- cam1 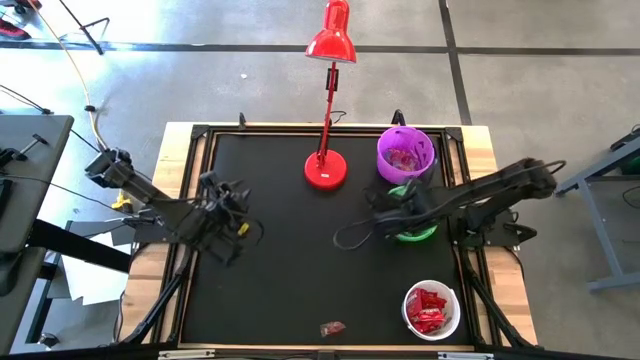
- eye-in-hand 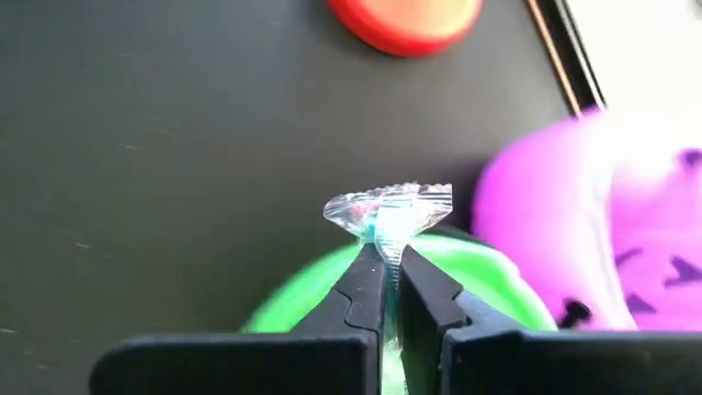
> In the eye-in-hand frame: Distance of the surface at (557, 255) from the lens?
215 millimetres
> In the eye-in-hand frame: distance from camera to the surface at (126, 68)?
232 millimetres
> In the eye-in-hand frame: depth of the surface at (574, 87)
384 millimetres
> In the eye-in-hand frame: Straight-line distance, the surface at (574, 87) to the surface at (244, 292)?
390 millimetres
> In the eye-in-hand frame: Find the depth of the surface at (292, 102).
271 millimetres
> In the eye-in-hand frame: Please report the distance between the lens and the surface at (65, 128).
217 millimetres
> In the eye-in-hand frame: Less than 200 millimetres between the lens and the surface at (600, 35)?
nope
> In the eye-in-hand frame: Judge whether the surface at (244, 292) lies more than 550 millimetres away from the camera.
nope
